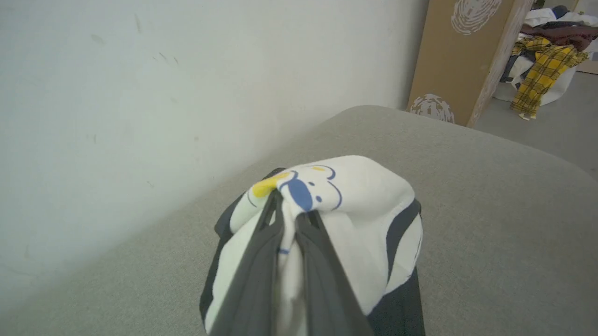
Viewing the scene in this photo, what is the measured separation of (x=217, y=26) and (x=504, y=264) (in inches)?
22.35

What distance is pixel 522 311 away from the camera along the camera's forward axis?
220 millimetres

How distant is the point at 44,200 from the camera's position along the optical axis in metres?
0.371

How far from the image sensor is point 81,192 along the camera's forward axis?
1.320 feet

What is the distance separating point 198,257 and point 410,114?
0.535m

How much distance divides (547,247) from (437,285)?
0.542ft

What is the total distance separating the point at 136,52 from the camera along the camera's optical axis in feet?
1.205

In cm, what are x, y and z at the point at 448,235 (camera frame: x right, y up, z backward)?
(18.7, -8.9, -28.0)

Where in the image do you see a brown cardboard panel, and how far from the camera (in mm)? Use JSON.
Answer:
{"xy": [458, 56], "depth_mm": 841}

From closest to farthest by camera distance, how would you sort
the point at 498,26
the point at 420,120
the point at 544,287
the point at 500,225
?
the point at 544,287 < the point at 500,225 < the point at 420,120 < the point at 498,26

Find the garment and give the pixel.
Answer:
[368, 200]

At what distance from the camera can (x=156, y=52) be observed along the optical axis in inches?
15.17

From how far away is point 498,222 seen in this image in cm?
29.2

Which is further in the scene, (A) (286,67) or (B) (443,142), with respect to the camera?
(A) (286,67)

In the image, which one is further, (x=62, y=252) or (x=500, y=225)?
(x=62, y=252)

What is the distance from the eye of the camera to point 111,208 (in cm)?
44.9

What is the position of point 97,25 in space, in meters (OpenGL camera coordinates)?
(-0.293, 0.204, -0.322)

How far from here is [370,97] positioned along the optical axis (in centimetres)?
86.7

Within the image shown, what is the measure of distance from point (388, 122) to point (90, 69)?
558mm
